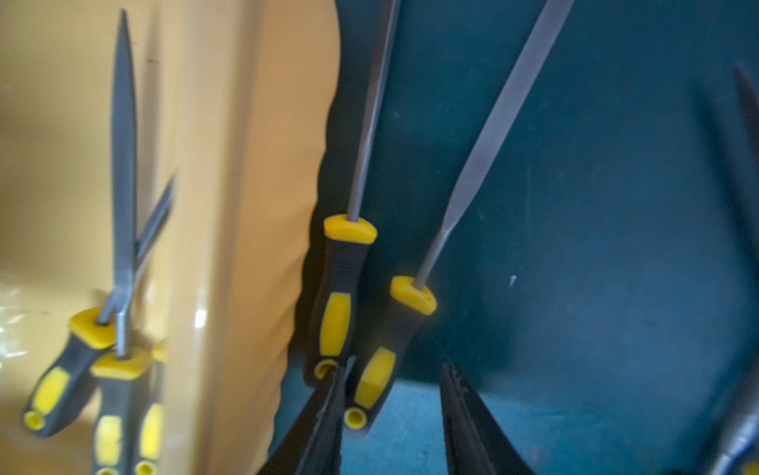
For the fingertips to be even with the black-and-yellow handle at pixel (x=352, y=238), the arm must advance 0.6 in.
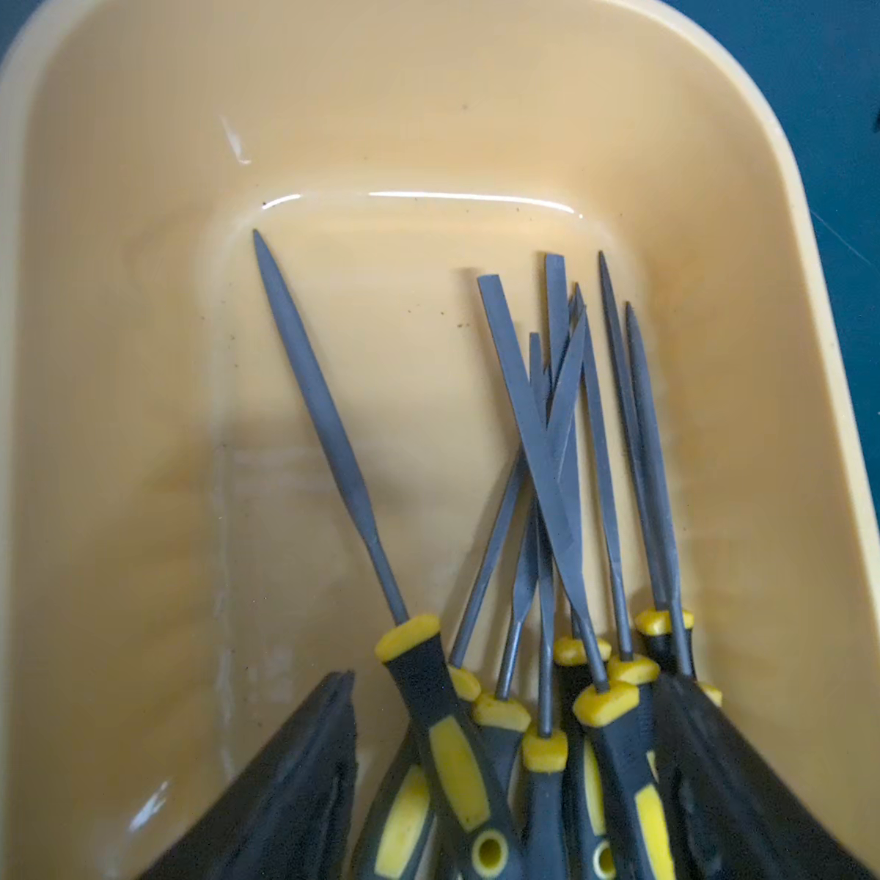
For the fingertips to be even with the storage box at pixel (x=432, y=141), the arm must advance 4.2 in.
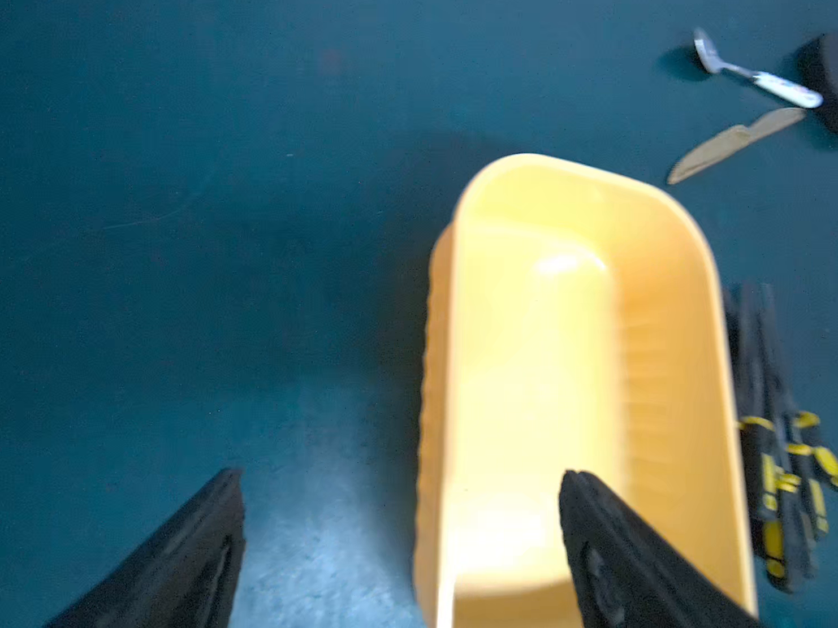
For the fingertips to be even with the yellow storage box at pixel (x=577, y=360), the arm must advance 5.4 in.
